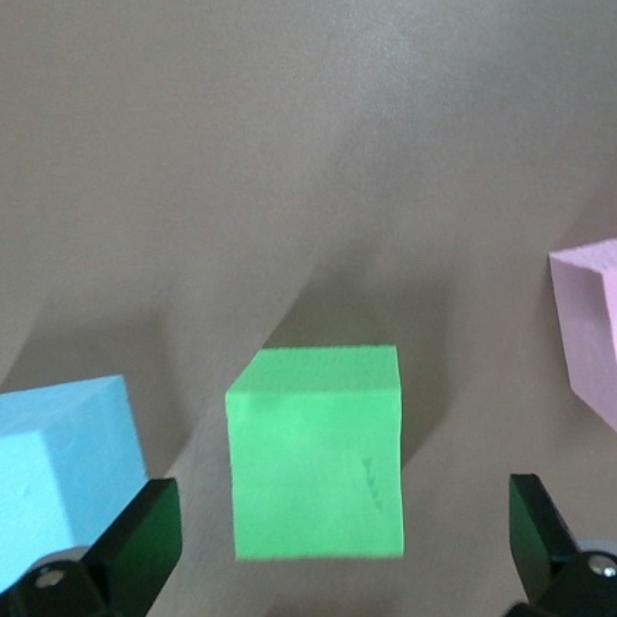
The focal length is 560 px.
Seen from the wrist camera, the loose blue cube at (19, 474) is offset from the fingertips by eleven centimetres to the left.
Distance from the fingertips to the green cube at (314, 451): three centimetres.
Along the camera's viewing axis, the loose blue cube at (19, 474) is nineteen centimetres out.
